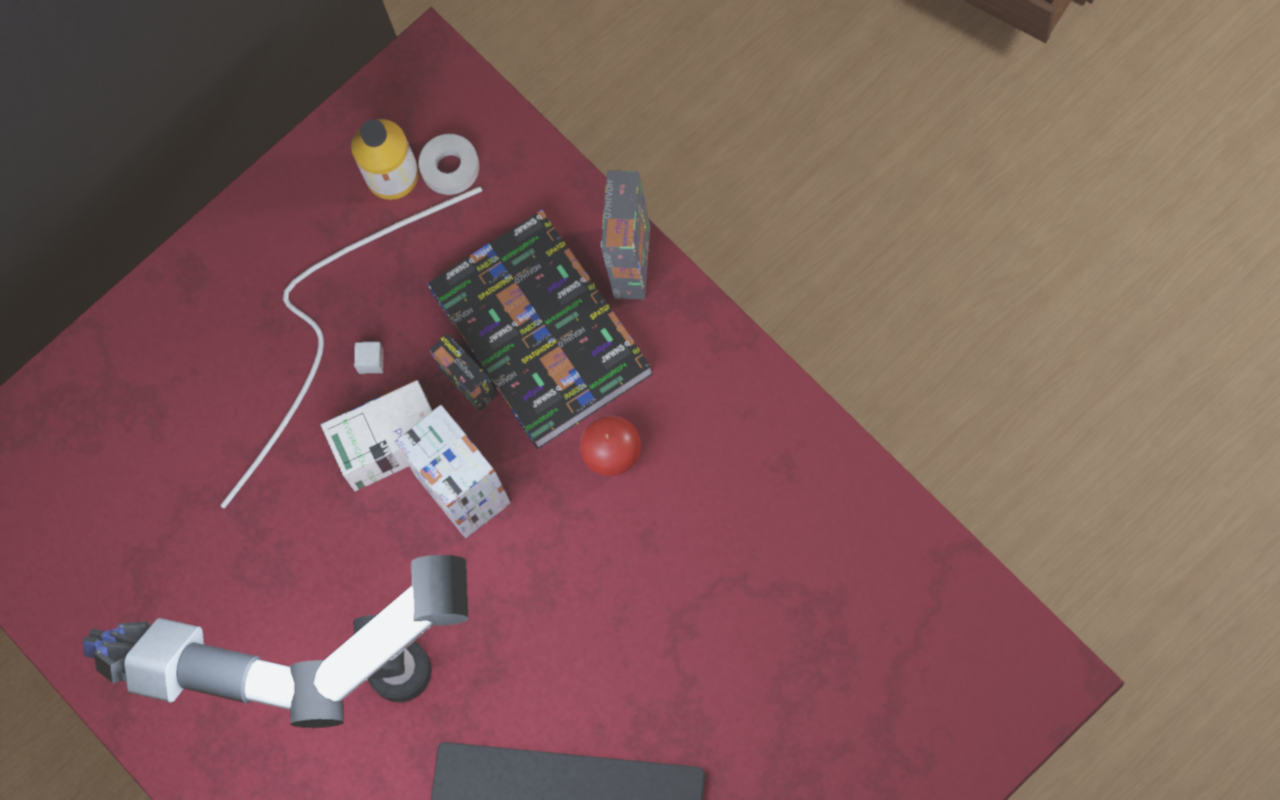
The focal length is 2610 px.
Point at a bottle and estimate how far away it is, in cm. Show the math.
Position in the image: (385, 158)
Opposite edges: (360, 169), (409, 147)
Size in pixels = sqrt((409 - 360)^2 + (169 - 147)^2) = 54 px
Physical size: about 6.2 cm
Depth = focal length * physical size / size in pixels = 2610 * 6.2 / 54 = 299.7 cm
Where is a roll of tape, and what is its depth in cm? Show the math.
Position in the image: (442, 150)
Opposite edges: (437, 137), (460, 191)
Size in pixels = sqrt((460 - 437)^2 + (191 - 137)^2) = 59 px
Physical size: about 7.3 cm
Depth = focal length * physical size / size in pixels = 2610 * 7.3 / 59 = 322.9 cm
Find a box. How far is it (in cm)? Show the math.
Position in the image: (453, 471)
Opposite edges: (428, 491), (478, 451)
Size in pixels = sqrt((478 - 428)^2 + (491 - 451)^2) = 64 px
Physical size: about 7.2 cm
Depth = focal length * physical size / size in pixels = 2610 * 7.2 / 64 = 293.6 cm
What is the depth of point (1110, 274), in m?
3.877
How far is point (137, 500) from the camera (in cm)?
306.8
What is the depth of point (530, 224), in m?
3.098
